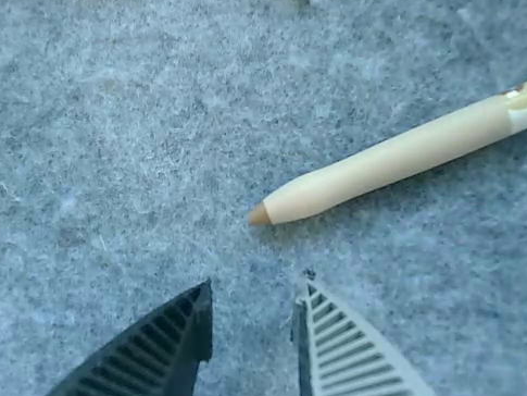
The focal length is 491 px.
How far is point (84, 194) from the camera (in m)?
0.175
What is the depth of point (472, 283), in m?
0.152
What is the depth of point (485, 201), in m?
0.154
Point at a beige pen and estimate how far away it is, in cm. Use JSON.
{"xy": [411, 155], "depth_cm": 14.6}
